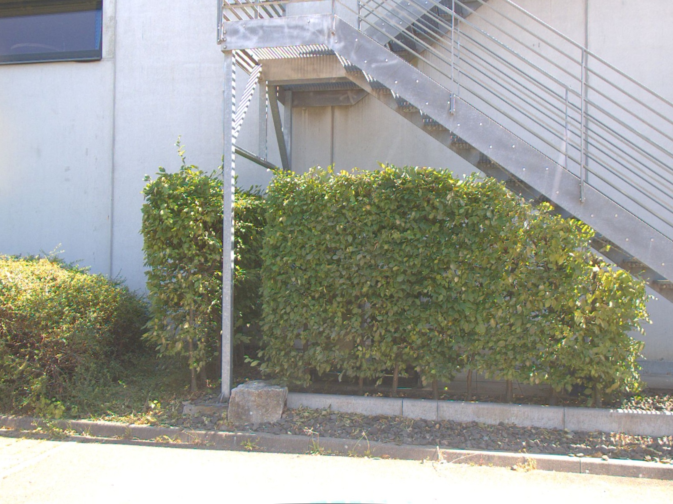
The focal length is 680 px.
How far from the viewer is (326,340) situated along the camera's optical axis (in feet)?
18.9

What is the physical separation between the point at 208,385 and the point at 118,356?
106cm

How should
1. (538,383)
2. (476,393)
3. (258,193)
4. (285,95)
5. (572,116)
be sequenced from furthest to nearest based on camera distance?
(285,95)
(258,193)
(572,116)
(476,393)
(538,383)

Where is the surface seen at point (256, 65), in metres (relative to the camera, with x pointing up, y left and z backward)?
(1.81, 0.81, -6.91)

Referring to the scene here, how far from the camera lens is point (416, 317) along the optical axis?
5584 millimetres

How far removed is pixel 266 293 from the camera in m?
7.21

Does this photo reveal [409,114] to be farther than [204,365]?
Yes

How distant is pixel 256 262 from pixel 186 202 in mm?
1180

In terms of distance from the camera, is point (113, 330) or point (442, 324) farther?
point (113, 330)

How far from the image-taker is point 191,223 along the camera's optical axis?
598 centimetres

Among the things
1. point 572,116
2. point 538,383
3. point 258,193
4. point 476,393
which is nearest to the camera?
point 538,383

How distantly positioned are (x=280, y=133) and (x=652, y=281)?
4.28 m

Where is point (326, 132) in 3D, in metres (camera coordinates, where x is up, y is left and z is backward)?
(1.36, 0.12, -8.14)

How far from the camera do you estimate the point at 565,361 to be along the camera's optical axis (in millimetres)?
5431

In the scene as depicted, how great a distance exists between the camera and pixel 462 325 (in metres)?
5.56

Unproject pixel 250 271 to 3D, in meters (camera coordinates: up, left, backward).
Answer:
(-0.17, 0.81, -6.39)

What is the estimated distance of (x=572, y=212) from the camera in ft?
18.4

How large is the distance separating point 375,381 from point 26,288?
10.8 ft

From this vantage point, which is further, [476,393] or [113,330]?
[113,330]

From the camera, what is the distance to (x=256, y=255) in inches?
268

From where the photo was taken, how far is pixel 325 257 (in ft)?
18.9

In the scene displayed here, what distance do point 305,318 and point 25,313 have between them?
251 centimetres

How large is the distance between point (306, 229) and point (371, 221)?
57 centimetres
